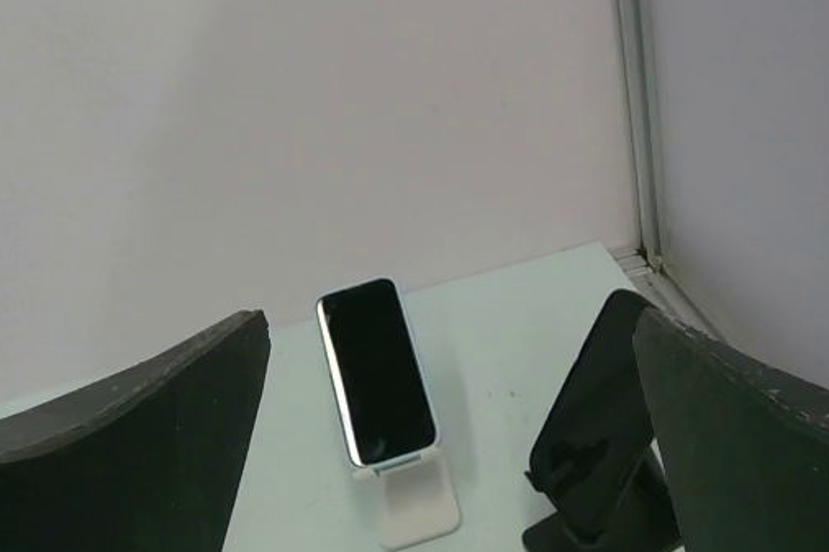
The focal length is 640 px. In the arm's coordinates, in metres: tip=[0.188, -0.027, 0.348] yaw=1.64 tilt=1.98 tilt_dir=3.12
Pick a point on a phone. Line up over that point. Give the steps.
Phone: at (377, 372)
Spot straight below the gripper: below the image
Gap right in the image ≈ -0.114 m
Gap up in the image ≈ 0.280 m
Image right, in the arm's axes = (cos(yaw), sin(yaw)) = (cos(1.64), sin(1.64)) = (-0.069, 0.998)
Image up, in the arm's axes = (-sin(yaw), cos(yaw)) = (-0.998, -0.069)
Move = gap right * image right + gap up * image up = -0.114 * (-0.069, 0.998) + 0.280 * (-0.998, -0.069) = (-0.272, -0.133) m
Goal = tip + move = (0.188, -0.027) + (-0.272, -0.133) = (-0.084, -0.160) m
Length of the move = sqrt((-0.272)^2 + (-0.133)^2) = 0.303 m
Lined up before moving (within 0.02 m)? 0.303 >= 0.02, so no
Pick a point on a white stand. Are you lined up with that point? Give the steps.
White stand: at (416, 503)
Spot straight below the gripper: below the image
Gap right in the image ≈ -0.111 m
Gap up in the image ≈ 0.248 m
Image right, in the arm's axes = (cos(yaw), sin(yaw)) = (cos(1.64), sin(1.64)) = (-0.069, 0.998)
Image up, in the arm's axes = (-sin(yaw), cos(yaw)) = (-0.998, -0.069)
Move = gap right * image right + gap up * image up = -0.111 * (-0.069, 0.998) + 0.248 * (-0.998, -0.069) = (-0.240, -0.128) m
Goal = tip + move = (0.188, -0.027) + (-0.240, -0.128) = (-0.052, -0.155) m
Length of the move = sqrt((-0.240)^2 + (-0.128)^2) = 0.272 m
Lined up (within 0.02 m)? 0.272 >= 0.02, so no
